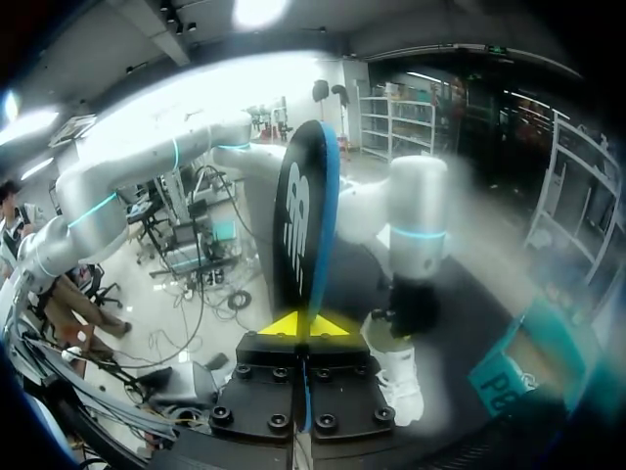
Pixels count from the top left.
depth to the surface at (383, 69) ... 361.5 cm
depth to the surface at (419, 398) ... 29.4 cm
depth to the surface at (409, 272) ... 30.1 cm
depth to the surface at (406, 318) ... 33.7 cm
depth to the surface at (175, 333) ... 129.3 cm
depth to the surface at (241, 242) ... 212.5 cm
